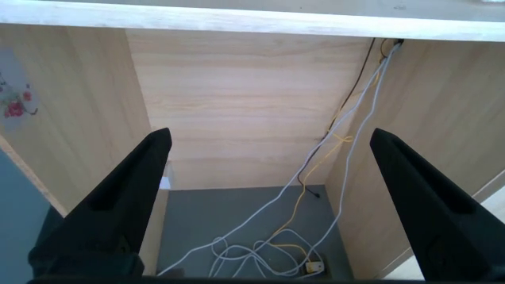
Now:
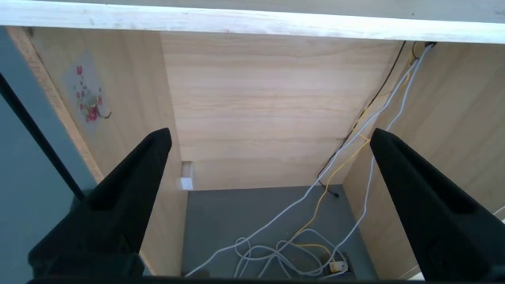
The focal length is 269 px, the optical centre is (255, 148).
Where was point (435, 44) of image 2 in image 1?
[402, 43]
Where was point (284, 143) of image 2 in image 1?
[261, 143]
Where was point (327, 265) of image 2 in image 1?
[303, 265]
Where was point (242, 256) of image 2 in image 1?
[218, 256]
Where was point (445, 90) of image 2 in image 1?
[411, 90]
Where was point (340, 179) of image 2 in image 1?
[321, 179]
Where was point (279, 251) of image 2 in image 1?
[256, 251]
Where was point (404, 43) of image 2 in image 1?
[373, 41]
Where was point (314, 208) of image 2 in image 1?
[293, 208]
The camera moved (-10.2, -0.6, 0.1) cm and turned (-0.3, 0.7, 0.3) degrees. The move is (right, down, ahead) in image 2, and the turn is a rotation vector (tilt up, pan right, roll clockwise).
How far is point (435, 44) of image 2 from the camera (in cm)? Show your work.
In image 1: (402, 43)
Lens distortion: small
With the camera's turn undone = (402, 43) rotated by (0.3, -0.7, -0.3) degrees = (398, 41)
Disparity in x = 398 - 435 = -37 px
Pixels from centre = 398 - 255 = 143 px
Depth = (focal length * move right - pixels from centre * move ahead) / disparity = (269 * (-10.2) - 143 * 0.1) / (-37) = (-2743.8 - 14.3) / (-37) = -2758.1 / (-37) = 74.5 cm
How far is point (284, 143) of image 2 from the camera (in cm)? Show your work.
In image 1: (261, 143)
Lens distortion: small
With the camera's turn undone = (261, 143) rotated by (0.3, -0.7, -0.3) degrees = (258, 142)
Disparity in x = 258 - 284 = -26 px
Pixels from centre = 258 - 255 = 3 px
Depth = (focal length * move right - pixels from centre * move ahead) / disparity = (269 * (-10.2) - 3 * 0.1) / (-26) = (-2743.8 - 0.3) / (-26) = -2744.1 / (-26) = 105.5 cm
